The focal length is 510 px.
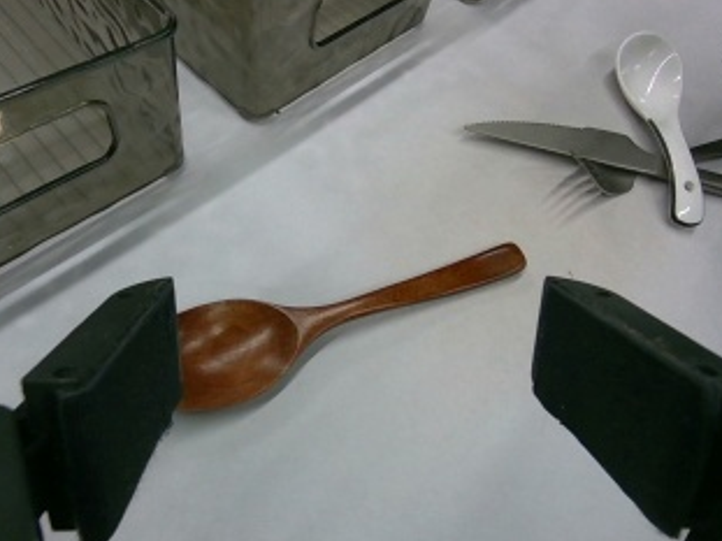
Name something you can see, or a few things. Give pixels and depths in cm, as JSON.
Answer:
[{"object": "spoon", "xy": [291, 335], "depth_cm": 20.0}]

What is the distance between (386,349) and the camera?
8.55 inches

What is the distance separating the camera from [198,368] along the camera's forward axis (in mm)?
184

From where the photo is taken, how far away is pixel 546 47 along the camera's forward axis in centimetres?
34.2

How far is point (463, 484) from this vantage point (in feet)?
0.651

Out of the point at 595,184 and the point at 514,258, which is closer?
the point at 514,258

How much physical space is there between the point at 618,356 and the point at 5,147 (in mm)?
254

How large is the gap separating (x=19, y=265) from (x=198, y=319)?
0.268ft

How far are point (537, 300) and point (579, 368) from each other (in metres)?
0.162

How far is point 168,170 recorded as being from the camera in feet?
0.753

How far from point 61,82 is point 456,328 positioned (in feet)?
0.589

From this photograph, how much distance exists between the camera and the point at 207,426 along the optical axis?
7.33 inches

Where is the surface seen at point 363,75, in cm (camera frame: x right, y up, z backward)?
(0.1, 11.3, -29.2)

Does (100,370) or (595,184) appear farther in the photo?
(595,184)

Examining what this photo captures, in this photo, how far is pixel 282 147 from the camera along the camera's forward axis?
25.5 centimetres

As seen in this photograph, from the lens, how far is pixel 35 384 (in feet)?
0.202

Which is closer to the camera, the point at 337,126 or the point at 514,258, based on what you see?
the point at 514,258

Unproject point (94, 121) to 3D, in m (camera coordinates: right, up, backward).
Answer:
(-0.129, 0.072, -0.232)
